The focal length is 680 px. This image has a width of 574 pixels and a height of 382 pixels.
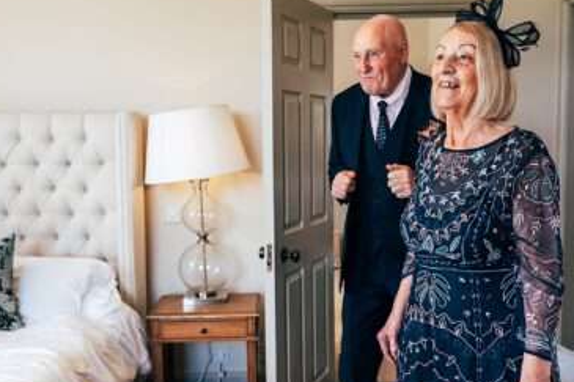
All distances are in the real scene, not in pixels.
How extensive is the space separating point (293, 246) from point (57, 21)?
65.0 inches

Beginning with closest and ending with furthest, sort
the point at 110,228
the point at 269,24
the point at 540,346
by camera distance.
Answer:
the point at 540,346 < the point at 269,24 < the point at 110,228

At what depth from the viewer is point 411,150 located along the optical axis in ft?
8.11

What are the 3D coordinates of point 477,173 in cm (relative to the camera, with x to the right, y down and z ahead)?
(45, -4, 160)

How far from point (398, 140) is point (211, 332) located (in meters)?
1.26

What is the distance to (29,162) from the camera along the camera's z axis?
10.8ft

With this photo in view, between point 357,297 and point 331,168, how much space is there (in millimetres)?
516

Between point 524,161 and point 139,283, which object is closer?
point 524,161

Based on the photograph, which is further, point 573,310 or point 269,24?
point 573,310

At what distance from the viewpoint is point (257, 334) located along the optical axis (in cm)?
307

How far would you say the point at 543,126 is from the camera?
347cm

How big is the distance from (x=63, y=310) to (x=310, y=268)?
1.15 metres

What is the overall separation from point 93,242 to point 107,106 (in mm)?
696

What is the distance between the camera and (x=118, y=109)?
343 centimetres

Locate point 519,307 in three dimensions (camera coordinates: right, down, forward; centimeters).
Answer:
(54, 27, 157)

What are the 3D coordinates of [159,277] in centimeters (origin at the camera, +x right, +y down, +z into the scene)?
(-66, 45, 350)

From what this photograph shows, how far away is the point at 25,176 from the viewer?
3.30 m

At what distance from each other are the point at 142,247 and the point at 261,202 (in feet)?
2.12

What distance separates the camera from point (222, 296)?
3269 mm

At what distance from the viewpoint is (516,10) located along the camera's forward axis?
3.42 m

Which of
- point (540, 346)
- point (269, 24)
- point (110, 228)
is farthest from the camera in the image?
point (110, 228)

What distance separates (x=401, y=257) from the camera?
2.45 meters
